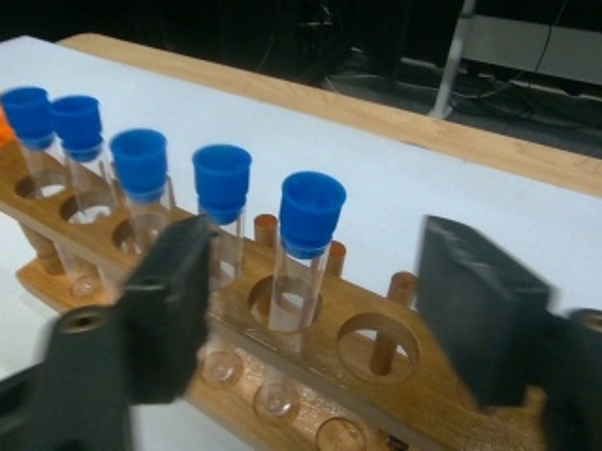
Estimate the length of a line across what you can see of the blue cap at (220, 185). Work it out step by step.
True size ≈ 1.4 cm
Opposite edges: (196, 185), (247, 185)
Size in the image = 247 - 196 = 51 px
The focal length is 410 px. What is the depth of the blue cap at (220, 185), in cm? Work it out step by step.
Distance = focal length × true size / size in the image = 410 × 1.4 / 51 = 11.3 cm
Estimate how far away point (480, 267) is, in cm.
7.0
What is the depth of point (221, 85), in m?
0.49
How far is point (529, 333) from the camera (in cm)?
6.5
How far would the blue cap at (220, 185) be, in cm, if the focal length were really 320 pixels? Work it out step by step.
Distance = focal length × true size / size in the image = 320 × 1.4 / 51 = 8.8 cm
